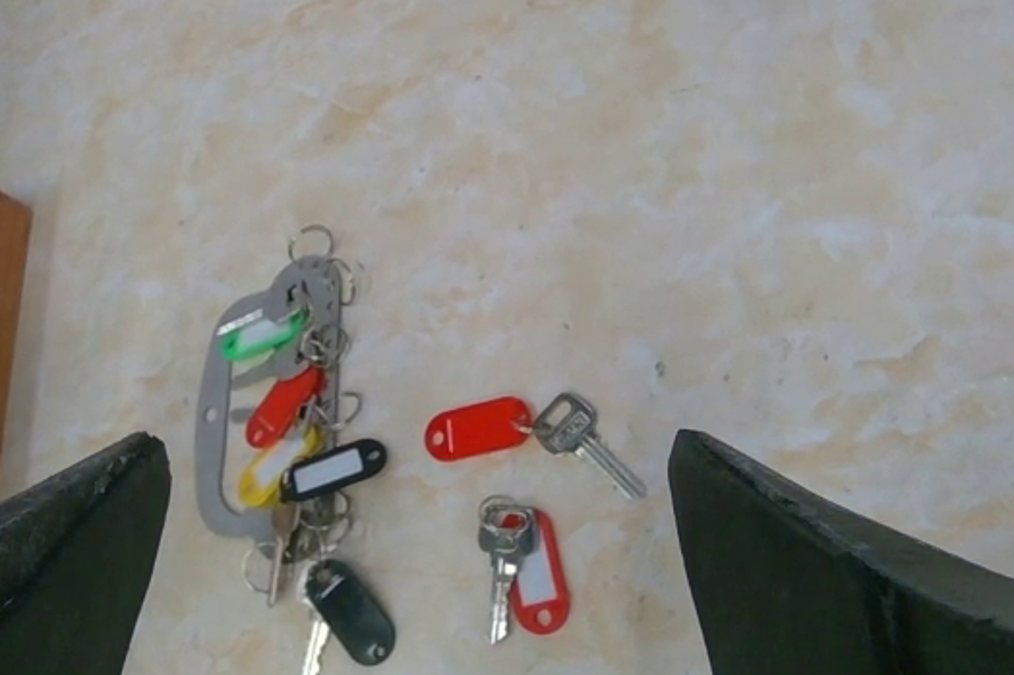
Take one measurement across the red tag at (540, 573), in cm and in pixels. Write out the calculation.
Real size: about 4.6 cm
Edge pixels: (540, 511), (540, 633)
Apparent size = 633 - 511 = 122 px
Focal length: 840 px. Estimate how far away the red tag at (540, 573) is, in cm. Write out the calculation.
Distance from the camera = focal length * real size / apparent size = 840 * 4.6 / 122 = 31.7 cm
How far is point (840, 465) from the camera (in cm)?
29.3
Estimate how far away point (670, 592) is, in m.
0.303
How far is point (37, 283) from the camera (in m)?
0.514
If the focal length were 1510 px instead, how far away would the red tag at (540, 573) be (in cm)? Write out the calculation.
Distance from the camera = focal length * real size / apparent size = 1510 * 4.6 / 122 = 56.9 cm
